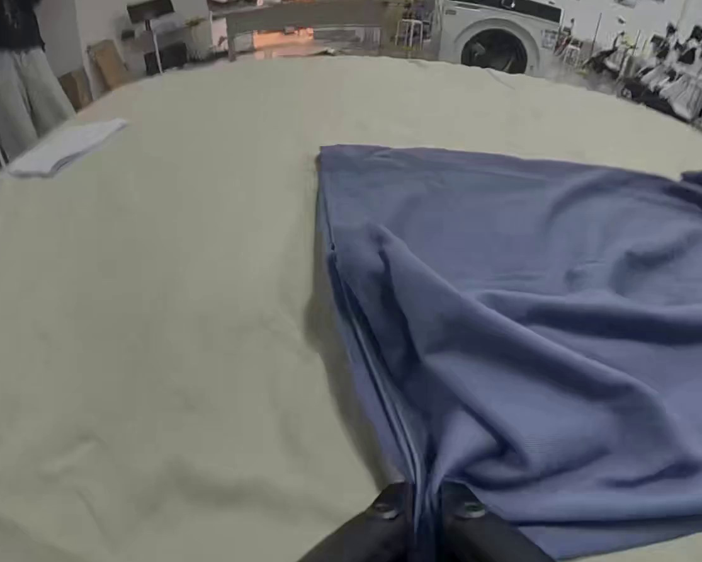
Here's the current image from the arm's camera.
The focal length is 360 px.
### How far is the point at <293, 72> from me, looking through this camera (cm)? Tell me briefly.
The range from the camera to the point at <293, 72> is 62.4 cm.

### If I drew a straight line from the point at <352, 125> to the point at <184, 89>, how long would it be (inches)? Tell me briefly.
Measured point to point, the point at <352, 125> and the point at <184, 89> are 17.4 in apart.

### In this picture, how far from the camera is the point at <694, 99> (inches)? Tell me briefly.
The z-distance from the camera to the point at <694, 99> is 112.3 in.

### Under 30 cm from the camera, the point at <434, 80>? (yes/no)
No

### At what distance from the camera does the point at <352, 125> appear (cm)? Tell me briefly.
The camera is separated from the point at <352, 125> by 36.8 cm.

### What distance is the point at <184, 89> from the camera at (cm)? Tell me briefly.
The z-distance from the camera to the point at <184, 89> is 59.2 cm.

